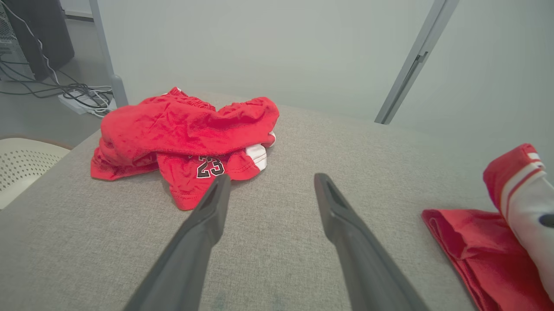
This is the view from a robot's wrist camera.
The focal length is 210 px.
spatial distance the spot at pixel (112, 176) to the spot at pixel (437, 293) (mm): 370
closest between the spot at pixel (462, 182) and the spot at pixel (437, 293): spot at pixel (437, 293)
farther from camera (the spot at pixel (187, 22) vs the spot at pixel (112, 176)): spot at pixel (187, 22)
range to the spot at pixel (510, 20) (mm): 586
